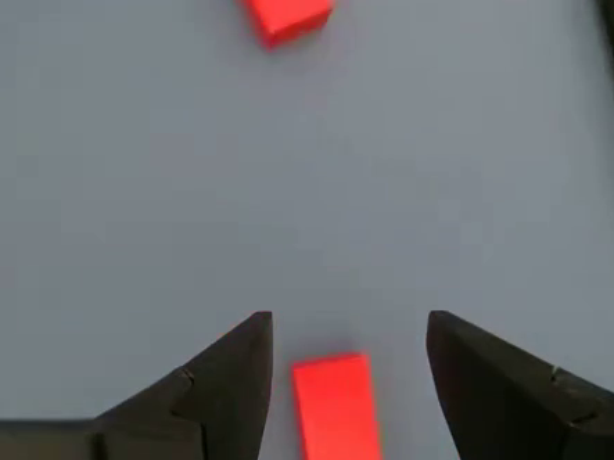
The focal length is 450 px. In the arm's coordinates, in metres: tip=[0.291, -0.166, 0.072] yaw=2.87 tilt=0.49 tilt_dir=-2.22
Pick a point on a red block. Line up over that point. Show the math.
Red block: at (330, 380)
Spot straight below the gripper: (296, 312)
Error right in the picture ≈ 0.011 m
Error up in the picture ≈ -0.025 m
Picture right, in the arm's axes = (cos(yaw), sin(yaw)) = (cos(2.87), sin(2.87)) = (-0.963, 0.268)
Picture up, in the arm's axes = (-sin(yaw), cos(yaw)) = (-0.268, -0.963)
Move = error right × picture right + error up × picture up = 0.011 × (-0.963, 0.268) + (-0.025) × (-0.268, -0.963) = (-0.004, 0.027) m
New position = tip + move = (0.291, -0.166) + (-0.004, 0.027) = (0.287, -0.139) m
Length of the move = √((-0.004)² + 0.027²) = 0.027 m
Lined up to begin with (within 0.02 m)? 0.027 ≥ 0.02, so no
